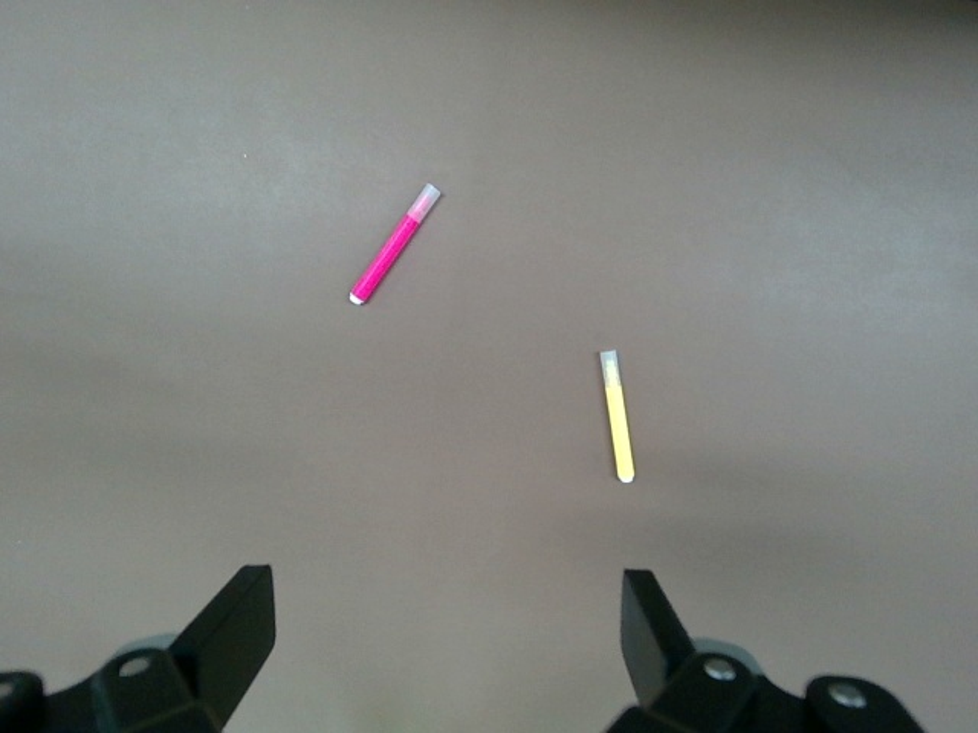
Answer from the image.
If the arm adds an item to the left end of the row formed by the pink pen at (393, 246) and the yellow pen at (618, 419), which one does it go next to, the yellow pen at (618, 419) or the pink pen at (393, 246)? the pink pen
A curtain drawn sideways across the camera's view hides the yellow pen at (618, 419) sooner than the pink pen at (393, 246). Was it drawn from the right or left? right
